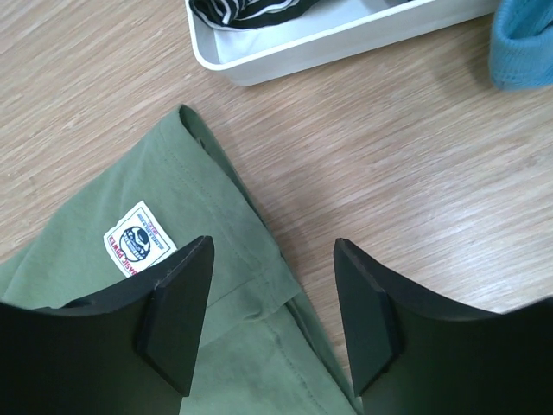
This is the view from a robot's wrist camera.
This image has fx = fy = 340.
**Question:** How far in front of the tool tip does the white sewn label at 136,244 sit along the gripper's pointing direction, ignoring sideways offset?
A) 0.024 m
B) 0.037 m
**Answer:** B

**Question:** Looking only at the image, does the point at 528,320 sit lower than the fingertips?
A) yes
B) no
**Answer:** A

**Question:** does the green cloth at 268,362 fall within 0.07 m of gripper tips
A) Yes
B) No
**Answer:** B

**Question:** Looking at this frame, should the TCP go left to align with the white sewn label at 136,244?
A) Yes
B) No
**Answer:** A

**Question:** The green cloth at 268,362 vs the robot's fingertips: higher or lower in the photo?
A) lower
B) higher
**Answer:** A

